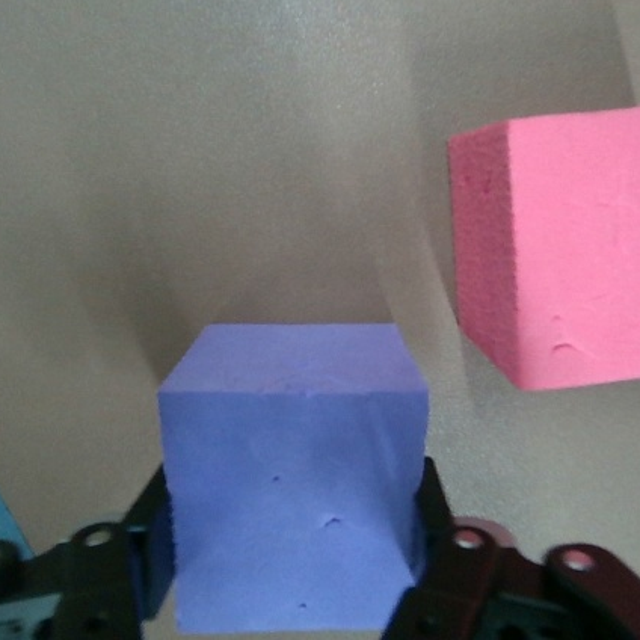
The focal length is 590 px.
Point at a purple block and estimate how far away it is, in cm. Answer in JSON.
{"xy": [295, 424], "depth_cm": 12.9}
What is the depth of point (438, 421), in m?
0.192
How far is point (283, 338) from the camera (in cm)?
16.8
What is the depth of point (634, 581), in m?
0.100
